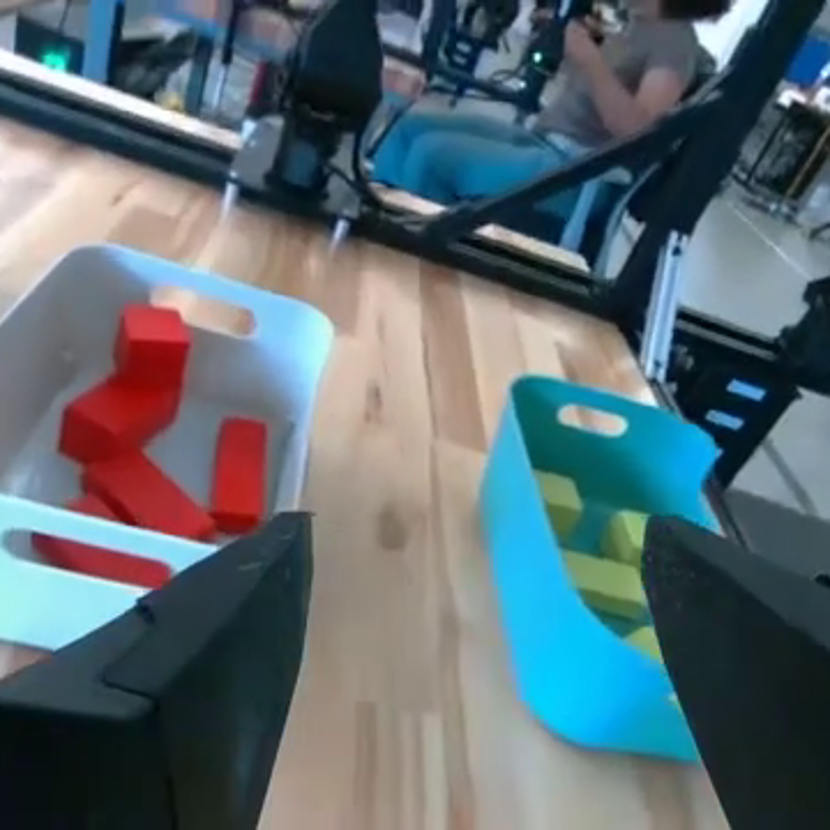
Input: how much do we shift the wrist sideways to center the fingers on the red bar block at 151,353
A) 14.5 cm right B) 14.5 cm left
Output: B
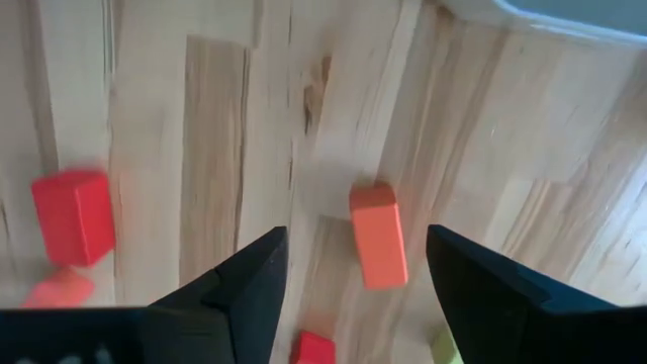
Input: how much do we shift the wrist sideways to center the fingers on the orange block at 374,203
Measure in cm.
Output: 1.8 cm right.
